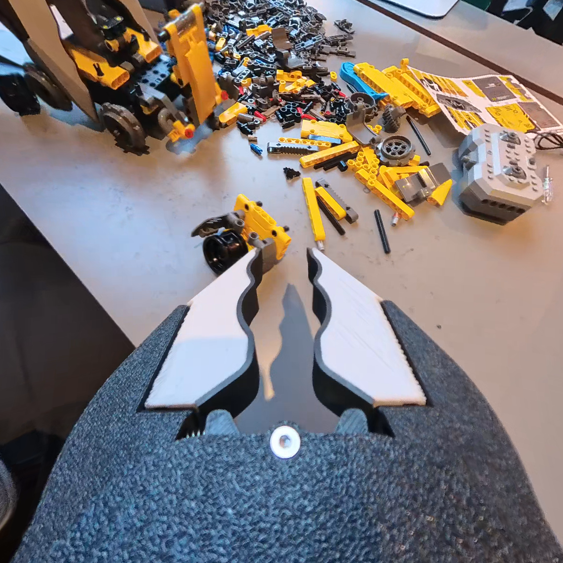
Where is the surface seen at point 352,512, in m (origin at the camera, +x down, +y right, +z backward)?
(0.038, 0.012, -0.043)

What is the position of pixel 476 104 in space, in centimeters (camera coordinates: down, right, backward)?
(-23.3, 25.5, -32.7)

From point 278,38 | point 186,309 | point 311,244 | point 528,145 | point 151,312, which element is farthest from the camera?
point 278,38

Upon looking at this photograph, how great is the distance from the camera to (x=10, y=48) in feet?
0.984

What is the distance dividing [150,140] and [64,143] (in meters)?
0.080

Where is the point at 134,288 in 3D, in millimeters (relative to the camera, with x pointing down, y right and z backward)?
(5, -113, -201)

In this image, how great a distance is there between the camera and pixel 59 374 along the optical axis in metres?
0.276

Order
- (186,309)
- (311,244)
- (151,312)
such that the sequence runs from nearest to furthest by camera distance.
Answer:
(186,309) → (151,312) → (311,244)

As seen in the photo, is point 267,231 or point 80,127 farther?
point 80,127

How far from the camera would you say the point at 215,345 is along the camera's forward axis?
7.9cm

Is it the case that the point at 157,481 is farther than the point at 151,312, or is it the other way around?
the point at 151,312

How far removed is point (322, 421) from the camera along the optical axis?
6.76 inches

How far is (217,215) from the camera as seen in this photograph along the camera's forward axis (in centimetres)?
23.4

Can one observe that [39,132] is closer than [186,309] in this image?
No

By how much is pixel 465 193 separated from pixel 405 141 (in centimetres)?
8.1

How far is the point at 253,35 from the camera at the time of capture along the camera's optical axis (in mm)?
333

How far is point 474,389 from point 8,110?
0.439m

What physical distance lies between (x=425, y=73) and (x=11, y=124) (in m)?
0.479

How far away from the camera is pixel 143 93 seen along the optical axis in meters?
0.232

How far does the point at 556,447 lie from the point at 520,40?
1.978 feet

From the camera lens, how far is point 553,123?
1.058ft

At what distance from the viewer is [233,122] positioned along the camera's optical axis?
285mm

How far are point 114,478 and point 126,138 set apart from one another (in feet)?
0.928
